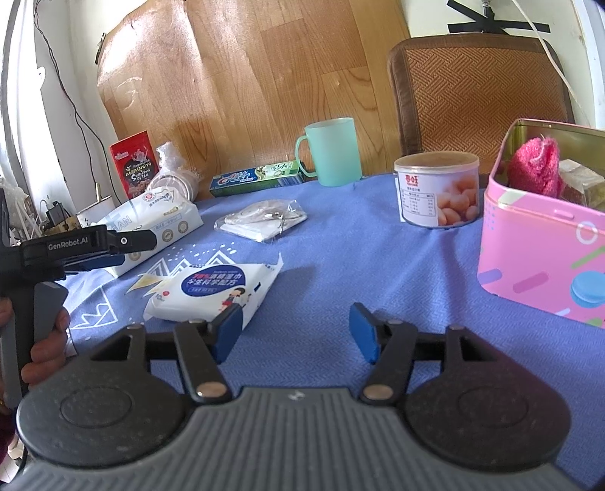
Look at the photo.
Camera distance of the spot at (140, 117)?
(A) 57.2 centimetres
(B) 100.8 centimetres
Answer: (A) 57.2 centimetres
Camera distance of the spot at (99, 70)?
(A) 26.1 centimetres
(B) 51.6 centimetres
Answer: (B) 51.6 centimetres
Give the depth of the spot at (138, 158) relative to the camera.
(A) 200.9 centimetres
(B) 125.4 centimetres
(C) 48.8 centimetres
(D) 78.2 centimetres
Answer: (C) 48.8 centimetres
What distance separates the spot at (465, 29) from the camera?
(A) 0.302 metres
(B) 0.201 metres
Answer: (A) 0.302 metres
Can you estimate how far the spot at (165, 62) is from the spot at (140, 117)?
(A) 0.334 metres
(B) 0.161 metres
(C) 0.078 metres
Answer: (B) 0.161 metres
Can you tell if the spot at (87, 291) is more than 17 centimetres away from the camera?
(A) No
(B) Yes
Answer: (B) Yes
